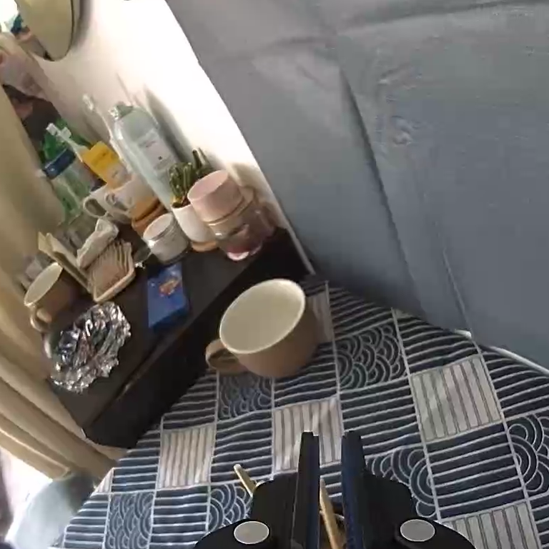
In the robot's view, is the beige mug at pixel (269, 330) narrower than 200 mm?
Yes
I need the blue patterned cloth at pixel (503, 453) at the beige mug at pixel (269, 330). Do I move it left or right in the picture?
left
